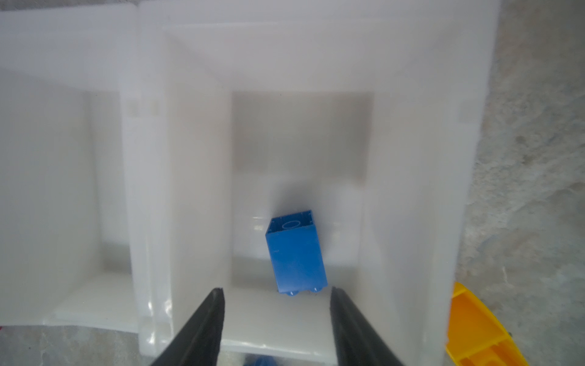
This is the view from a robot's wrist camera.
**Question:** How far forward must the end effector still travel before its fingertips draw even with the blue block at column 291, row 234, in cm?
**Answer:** 4 centimeters more.

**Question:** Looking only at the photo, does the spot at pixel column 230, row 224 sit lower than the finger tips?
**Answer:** No.

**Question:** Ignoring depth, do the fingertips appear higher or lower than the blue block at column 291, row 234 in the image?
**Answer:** In the image, the fingertips appear lower than the blue block at column 291, row 234.

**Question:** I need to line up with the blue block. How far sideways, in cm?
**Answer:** 1 centimeter to the right to line up with the blue block.

